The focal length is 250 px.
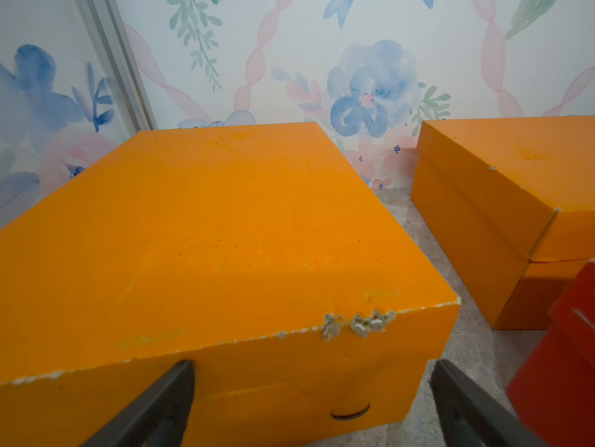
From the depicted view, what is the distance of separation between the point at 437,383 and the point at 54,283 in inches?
6.95

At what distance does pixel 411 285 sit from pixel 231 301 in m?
0.081

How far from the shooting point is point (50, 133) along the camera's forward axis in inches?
13.36

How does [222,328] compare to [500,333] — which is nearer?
[222,328]

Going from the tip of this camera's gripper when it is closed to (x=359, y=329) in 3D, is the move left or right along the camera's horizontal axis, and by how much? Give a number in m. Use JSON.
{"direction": "right", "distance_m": 0.018}

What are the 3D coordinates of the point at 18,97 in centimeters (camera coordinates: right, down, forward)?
(-31.2, -13.3, 30.8)

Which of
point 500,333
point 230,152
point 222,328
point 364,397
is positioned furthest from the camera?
point 230,152

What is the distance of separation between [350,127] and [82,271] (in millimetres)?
410

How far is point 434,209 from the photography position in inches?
12.64

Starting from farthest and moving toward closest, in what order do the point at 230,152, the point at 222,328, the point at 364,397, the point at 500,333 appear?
the point at 230,152
the point at 500,333
the point at 364,397
the point at 222,328

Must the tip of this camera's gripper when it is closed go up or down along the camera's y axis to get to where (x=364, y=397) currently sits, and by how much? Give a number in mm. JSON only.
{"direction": "down", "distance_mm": 41}

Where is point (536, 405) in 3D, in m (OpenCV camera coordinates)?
(0.152, 0.108, 0.145)

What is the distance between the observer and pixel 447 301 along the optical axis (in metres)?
0.101

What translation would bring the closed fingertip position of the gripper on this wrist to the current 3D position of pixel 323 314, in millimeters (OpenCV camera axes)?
(4, -17, 7)

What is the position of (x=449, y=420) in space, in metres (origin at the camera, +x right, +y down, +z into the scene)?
(0.051, 0.061, 0.079)

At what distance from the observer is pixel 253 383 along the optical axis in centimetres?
11.1

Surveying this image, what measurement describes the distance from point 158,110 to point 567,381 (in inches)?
22.90

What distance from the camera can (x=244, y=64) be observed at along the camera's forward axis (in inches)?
16.31

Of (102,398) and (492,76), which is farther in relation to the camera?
(492,76)

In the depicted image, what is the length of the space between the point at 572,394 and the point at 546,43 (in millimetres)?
472

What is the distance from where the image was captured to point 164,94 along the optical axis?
1.471ft

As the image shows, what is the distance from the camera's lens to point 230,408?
0.122 m

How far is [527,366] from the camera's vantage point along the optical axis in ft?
0.498

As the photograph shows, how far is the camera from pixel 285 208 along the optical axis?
17.5cm

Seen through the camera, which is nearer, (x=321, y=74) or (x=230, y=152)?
(x=230, y=152)

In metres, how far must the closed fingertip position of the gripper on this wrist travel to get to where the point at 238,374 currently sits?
0.034

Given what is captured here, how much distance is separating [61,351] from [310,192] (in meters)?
0.150
